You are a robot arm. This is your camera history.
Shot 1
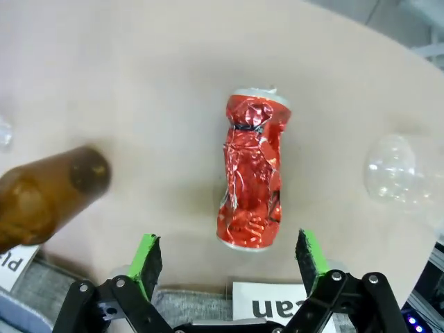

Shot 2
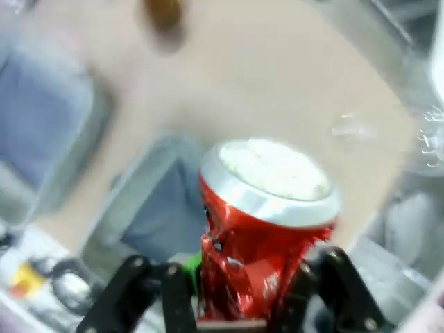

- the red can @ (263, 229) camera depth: 10 cm.
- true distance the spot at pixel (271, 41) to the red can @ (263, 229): 33 cm.
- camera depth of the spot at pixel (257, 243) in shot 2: 10 cm.
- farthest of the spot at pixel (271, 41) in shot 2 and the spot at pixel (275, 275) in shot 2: The spot at pixel (271, 41) in shot 2.
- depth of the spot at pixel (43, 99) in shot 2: 31 cm.
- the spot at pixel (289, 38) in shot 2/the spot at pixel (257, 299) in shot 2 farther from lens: The spot at pixel (289, 38) in shot 2.
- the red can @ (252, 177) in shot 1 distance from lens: 19 cm.
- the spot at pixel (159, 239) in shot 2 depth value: 36 cm.
